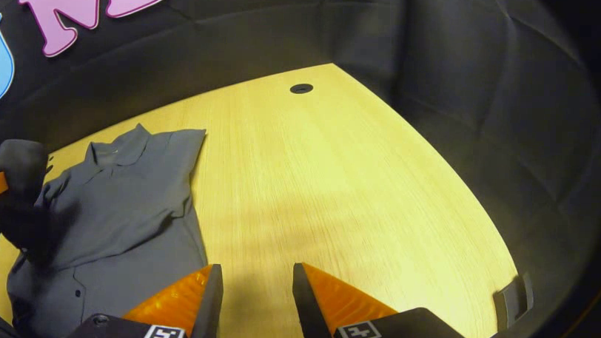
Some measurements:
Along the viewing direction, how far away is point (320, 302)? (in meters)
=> Approximately 0.097 meters.
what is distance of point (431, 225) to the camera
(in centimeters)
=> Approximately 24.5 centimeters.
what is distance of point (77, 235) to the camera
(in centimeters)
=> 25.3 centimeters.
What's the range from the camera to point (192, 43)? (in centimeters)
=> 44.0 centimeters, roughly.
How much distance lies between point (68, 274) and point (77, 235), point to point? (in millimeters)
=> About 92 millimeters apart.
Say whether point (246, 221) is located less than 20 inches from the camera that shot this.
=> Yep
